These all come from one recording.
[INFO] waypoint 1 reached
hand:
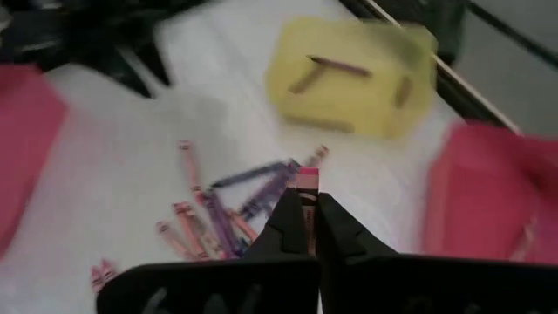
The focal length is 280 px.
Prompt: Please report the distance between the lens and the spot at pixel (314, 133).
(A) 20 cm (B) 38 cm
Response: B

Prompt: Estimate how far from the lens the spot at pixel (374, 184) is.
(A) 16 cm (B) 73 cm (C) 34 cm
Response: C

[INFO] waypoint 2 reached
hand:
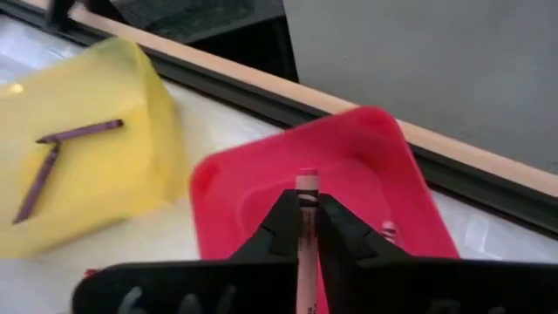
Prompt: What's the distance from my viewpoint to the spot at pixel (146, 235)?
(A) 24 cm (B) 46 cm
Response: A

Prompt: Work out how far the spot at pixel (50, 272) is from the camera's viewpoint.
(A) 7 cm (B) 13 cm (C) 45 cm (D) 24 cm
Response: D

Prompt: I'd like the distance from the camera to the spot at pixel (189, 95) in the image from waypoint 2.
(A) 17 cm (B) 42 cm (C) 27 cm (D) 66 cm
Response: C

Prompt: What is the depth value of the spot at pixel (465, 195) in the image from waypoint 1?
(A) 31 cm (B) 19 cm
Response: A

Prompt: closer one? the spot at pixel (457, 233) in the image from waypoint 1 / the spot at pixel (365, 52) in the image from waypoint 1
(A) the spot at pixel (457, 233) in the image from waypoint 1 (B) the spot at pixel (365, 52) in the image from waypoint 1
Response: A

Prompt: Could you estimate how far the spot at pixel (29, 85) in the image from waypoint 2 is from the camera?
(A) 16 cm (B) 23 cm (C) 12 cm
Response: B

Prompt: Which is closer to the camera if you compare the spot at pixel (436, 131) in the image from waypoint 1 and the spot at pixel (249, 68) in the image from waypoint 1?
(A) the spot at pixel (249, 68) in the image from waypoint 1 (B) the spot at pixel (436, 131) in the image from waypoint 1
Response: B

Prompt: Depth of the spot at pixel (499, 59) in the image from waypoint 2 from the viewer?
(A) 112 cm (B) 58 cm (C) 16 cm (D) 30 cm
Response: A

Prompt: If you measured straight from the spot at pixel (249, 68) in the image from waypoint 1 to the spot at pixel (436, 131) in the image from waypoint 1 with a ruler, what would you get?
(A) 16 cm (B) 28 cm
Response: B

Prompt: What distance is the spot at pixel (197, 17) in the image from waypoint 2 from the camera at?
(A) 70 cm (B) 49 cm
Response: A

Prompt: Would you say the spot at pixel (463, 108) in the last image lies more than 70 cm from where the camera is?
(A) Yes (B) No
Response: A

